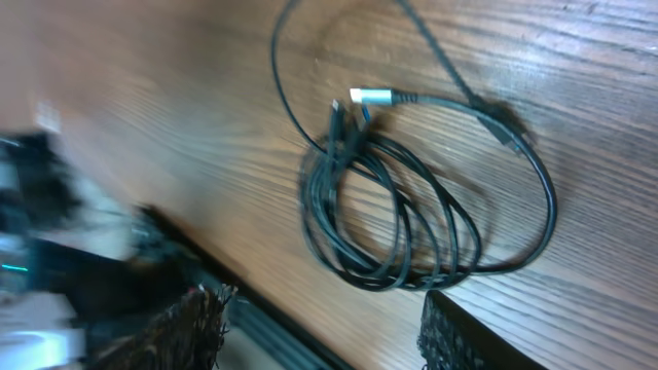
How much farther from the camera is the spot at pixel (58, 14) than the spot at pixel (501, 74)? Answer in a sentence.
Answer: I'd say 37.3cm.
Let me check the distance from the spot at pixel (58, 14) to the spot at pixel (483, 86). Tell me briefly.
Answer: Around 71.5cm.
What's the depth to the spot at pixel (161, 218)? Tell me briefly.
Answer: Close to 52.0cm.
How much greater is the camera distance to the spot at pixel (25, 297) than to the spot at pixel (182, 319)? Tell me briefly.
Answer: Around 24.5cm deeper.
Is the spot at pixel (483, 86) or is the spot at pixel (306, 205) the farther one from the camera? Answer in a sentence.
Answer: The spot at pixel (306, 205) sits farther back.
